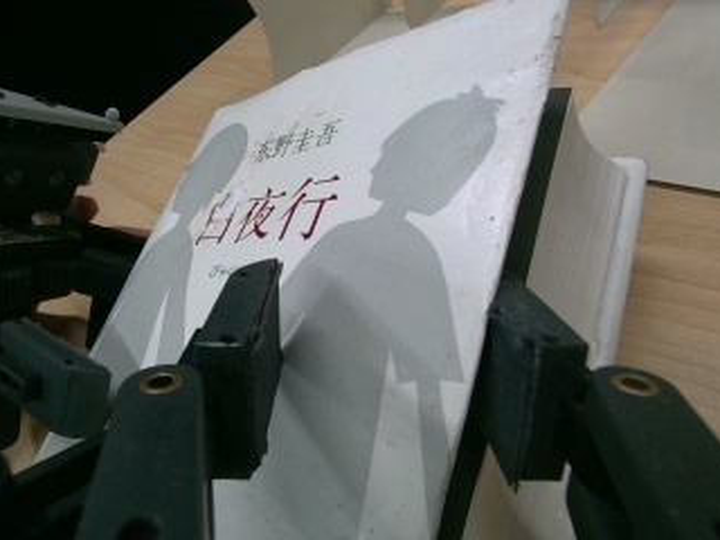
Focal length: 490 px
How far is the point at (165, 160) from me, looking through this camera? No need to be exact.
0.41 meters.

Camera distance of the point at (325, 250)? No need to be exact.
0.12 meters.

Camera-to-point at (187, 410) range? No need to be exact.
0.06 meters.

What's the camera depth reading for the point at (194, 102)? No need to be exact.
0.47 meters.

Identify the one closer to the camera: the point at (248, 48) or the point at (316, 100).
The point at (316, 100).

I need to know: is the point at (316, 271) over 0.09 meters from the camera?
Yes.

